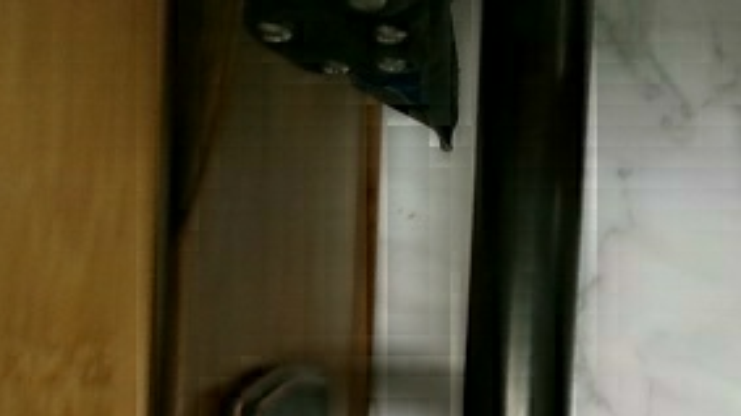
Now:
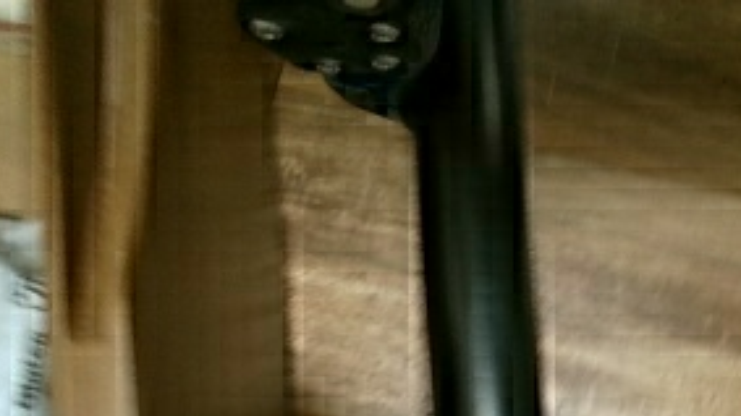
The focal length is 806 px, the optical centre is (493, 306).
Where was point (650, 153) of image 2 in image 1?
out of view
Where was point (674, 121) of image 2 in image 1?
out of view
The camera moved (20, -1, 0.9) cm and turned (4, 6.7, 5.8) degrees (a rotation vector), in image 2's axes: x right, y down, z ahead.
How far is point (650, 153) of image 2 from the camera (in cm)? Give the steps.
Match in image 1: out of view, so can't triangulate
Estimated depth ≈ 21.6 cm
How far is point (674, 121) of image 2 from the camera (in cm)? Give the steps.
Match in image 1: out of view, so can't triangulate
Estimated depth ≈ 21.7 cm
